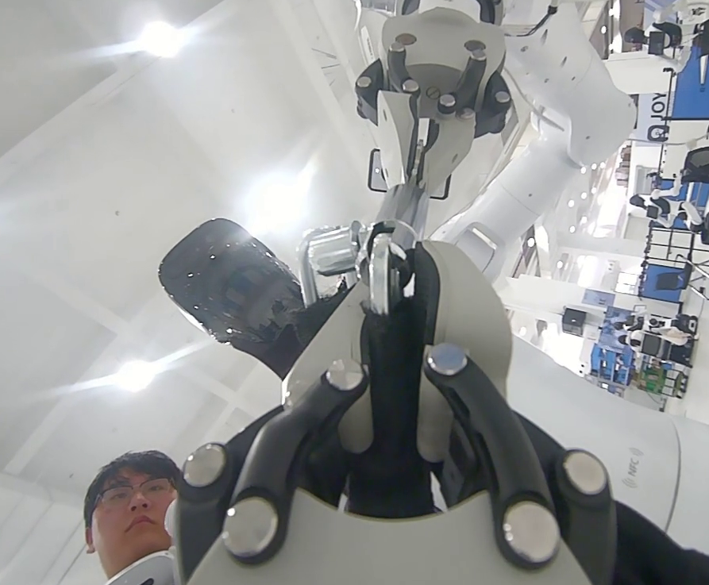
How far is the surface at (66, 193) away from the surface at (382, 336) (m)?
3.94 metres
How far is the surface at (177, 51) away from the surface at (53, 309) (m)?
2.51 metres
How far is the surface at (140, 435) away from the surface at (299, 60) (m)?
4.34 metres
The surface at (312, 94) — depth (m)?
3.98 metres
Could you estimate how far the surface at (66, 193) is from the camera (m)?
3.13 metres
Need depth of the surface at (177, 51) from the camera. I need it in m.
3.19 metres
